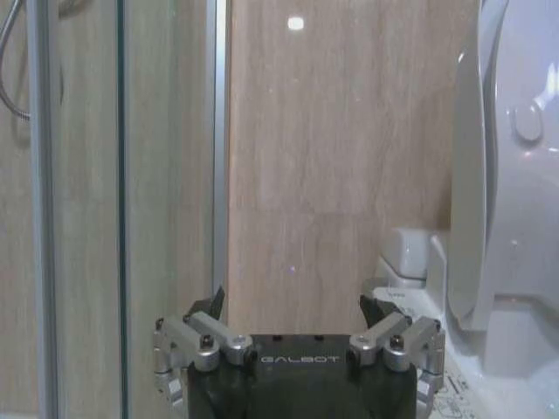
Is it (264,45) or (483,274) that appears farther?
(264,45)

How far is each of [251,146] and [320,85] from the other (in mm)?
201

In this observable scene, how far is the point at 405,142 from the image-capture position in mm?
676

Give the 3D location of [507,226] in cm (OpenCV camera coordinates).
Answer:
(26.8, 1.0, 32.8)

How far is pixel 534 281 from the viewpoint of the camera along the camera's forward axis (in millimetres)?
336

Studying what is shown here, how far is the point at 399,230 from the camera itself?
22.58 inches

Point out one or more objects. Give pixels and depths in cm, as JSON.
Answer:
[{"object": "lid", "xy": [489, 174], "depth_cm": 33.5}]

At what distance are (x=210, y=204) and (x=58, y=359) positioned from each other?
1.516 ft

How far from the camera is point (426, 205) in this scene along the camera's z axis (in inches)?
26.70

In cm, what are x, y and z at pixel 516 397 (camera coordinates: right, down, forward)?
(28.0, 16.2, 33.0)

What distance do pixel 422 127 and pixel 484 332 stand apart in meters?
0.425

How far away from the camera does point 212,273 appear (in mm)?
622

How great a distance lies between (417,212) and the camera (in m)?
0.680

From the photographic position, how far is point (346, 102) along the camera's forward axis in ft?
2.225

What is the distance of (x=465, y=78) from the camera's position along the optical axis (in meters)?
0.386

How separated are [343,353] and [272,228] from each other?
576mm

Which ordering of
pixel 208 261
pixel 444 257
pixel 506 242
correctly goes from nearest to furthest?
pixel 506 242, pixel 444 257, pixel 208 261

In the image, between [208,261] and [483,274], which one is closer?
[483,274]
